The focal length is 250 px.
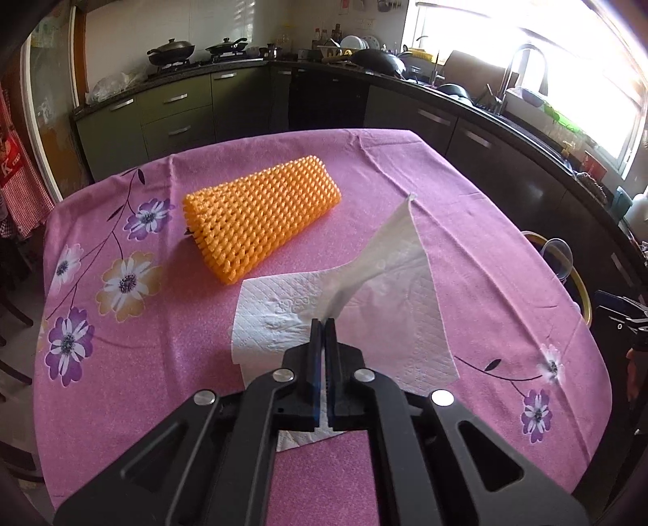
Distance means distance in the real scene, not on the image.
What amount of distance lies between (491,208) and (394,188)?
0.516 feet

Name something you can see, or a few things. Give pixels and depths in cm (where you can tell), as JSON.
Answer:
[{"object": "paper towel", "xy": [365, 291]}, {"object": "worktop", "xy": [162, 405], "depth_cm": 11.1}, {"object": "orange brush", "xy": [259, 219], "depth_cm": 18.0}]

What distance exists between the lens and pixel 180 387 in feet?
0.40

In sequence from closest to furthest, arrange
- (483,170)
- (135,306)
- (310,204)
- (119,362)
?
(119,362), (135,306), (310,204), (483,170)

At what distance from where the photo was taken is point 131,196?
0.747 ft

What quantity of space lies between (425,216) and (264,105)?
161.2 centimetres

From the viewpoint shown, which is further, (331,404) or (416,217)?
(416,217)

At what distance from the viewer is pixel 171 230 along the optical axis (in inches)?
8.04

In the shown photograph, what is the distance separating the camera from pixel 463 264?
210 millimetres

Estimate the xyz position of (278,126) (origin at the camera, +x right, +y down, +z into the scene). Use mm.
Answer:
(-284, -920, 1433)

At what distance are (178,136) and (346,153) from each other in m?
1.41

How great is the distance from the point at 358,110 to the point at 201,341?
1061 mm

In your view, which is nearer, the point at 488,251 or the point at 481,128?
the point at 488,251

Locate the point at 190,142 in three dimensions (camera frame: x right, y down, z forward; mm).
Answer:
(-823, -777, 1267)

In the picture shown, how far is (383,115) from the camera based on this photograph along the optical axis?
0.82m

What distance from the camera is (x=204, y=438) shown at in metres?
0.05

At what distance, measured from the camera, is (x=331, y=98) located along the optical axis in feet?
3.20

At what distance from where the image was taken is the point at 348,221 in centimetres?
23.1
